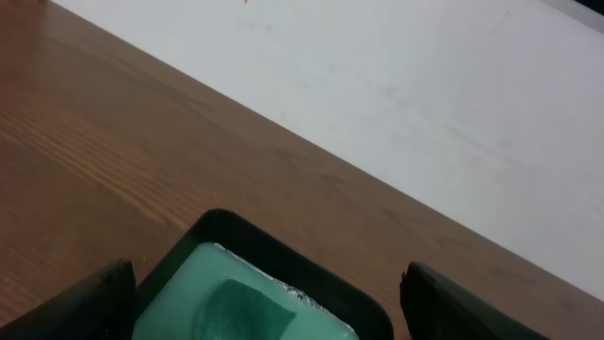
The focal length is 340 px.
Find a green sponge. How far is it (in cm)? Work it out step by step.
Pixel: (240, 320)
Edge pixels: (198, 312), (294, 312)
Apparent size = 294 - 198 = 96 px
Real size ≈ 7.4 cm
Distance from the camera = focal length · real size / apparent size = 340 · 7.4 / 96 = 26.2 cm
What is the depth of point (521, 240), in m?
0.611
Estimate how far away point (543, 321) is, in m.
0.482
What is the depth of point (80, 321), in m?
0.069
